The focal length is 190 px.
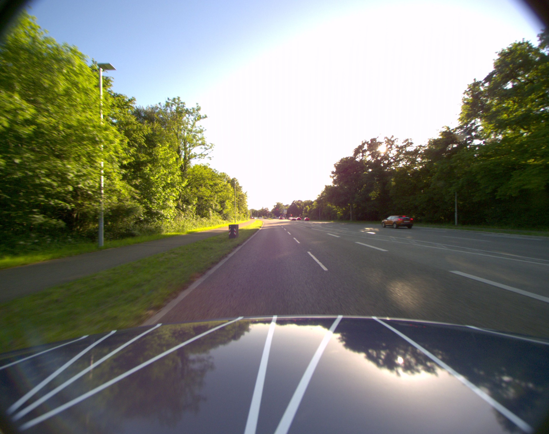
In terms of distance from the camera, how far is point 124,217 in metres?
10.8

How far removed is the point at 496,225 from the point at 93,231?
112ft

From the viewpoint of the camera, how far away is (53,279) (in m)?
5.35

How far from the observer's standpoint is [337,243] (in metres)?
11.8

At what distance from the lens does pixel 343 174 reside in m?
43.4

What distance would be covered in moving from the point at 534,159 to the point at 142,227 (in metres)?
30.2

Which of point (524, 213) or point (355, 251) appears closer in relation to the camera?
point (355, 251)

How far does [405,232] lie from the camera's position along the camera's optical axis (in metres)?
17.9

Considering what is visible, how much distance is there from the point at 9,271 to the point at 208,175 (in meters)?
23.5

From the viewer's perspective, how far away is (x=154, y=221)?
1465cm

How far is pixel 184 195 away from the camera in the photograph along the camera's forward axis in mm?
22454

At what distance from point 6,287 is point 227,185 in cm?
4952

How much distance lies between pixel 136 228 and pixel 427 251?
1697 cm

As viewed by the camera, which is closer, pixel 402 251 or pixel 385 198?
pixel 402 251

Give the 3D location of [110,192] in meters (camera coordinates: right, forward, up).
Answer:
(-7.78, 9.10, 1.24)

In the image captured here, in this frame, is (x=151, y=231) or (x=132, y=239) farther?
(x=151, y=231)

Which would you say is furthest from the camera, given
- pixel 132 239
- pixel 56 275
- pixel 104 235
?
pixel 132 239

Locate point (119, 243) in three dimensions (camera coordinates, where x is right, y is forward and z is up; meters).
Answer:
(-8.72, 10.77, -1.36)

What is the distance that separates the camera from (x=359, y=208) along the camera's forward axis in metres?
55.9

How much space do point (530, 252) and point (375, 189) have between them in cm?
3130

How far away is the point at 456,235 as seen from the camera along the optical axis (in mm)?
14551

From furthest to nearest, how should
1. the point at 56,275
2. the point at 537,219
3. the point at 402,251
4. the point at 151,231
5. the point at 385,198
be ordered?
the point at 385,198
the point at 537,219
the point at 151,231
the point at 402,251
the point at 56,275

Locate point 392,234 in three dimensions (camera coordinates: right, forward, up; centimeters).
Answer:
(1011, 1666, -130)
